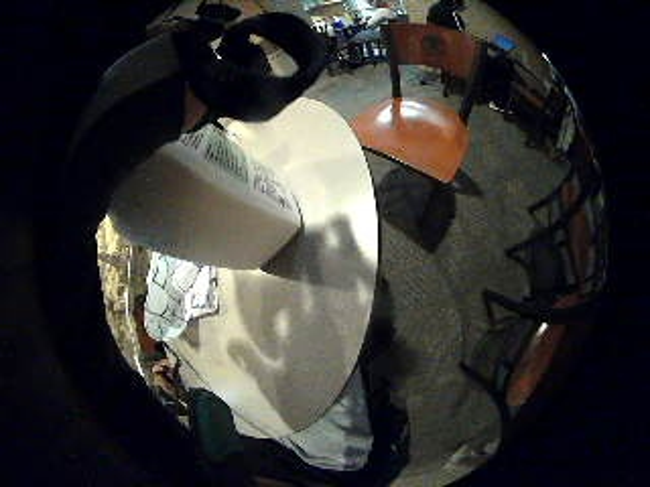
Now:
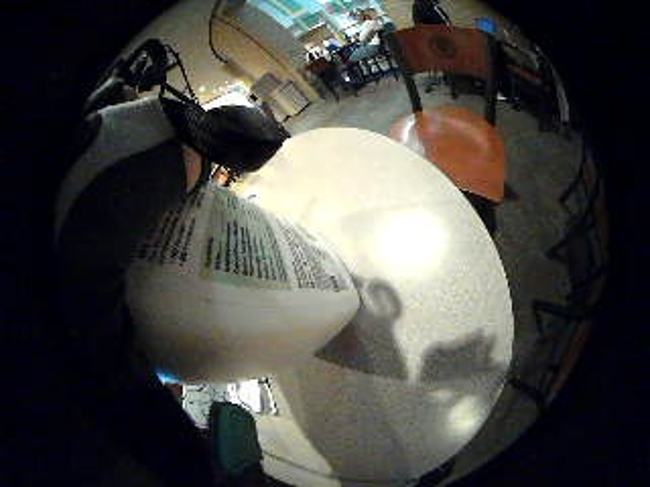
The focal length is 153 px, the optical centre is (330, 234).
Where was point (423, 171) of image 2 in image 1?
[341, 127]
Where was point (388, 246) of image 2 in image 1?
[306, 169]
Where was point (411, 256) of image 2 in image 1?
[317, 173]
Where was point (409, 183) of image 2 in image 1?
[330, 134]
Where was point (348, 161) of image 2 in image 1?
[300, 121]
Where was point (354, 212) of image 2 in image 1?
[293, 152]
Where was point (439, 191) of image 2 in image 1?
[346, 138]
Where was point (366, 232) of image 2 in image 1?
[296, 162]
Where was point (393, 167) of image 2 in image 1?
[324, 125]
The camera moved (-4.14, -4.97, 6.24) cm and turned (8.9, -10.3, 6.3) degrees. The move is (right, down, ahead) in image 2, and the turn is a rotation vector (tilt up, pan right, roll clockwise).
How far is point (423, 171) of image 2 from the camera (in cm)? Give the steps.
In image 1: (341, 127)
Lens distortion: too large to triangulate
Estimated depth ≈ 9.9 cm
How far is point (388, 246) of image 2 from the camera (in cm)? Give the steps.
In image 1: (306, 169)
Lens distortion: small
Without the rotation = (306, 169) rotated by (-8.9, 10.3, -6.3) degrees = (329, 198)
Disparity in x = 329 - 388 = -59 px
Pixels from centre = 329 - 330 = -1 px
Depth = (focal length · move right - pixels from centre · move ahead) / disparity = (153 · (-4.14) - (-1) · 6.24) / (-59) = (-633.42 - (-6.24)) / (-59) = -627.18 / (-59) = 10.6 cm
